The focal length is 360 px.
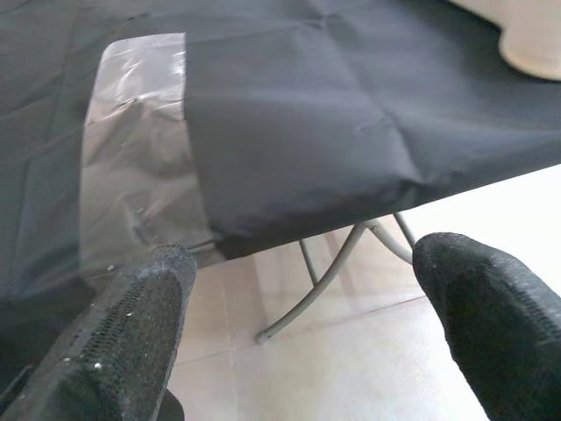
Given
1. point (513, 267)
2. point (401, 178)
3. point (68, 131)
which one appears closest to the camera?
point (513, 267)

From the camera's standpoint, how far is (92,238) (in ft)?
0.50

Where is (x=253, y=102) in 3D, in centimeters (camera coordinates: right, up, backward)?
(-1.6, 5.4, -18.0)

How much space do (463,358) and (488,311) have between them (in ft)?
0.05

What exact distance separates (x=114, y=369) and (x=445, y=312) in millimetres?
72

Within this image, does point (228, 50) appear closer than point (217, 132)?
No

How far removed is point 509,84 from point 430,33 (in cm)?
5.4

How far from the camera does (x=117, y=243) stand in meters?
0.15

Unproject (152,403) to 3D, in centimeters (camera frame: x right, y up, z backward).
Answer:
(-2.7, -3.9, -7.1)

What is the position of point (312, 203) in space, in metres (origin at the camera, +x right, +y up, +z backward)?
(0.011, 0.003, -0.144)

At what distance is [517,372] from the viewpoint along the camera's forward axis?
0.208 ft

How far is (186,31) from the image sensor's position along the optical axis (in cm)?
23.5

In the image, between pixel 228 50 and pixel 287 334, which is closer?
pixel 228 50

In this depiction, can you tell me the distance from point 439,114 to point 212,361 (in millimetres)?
751

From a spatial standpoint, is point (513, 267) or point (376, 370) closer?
point (513, 267)

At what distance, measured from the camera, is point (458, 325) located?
0.08m

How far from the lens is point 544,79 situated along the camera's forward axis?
158 millimetres

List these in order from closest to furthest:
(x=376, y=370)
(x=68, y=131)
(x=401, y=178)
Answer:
(x=401, y=178) < (x=68, y=131) < (x=376, y=370)

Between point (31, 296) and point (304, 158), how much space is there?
12.5 cm

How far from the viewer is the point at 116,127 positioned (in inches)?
7.18

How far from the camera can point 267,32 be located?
0.22 meters

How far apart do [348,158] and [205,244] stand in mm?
69

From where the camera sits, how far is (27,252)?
0.15m
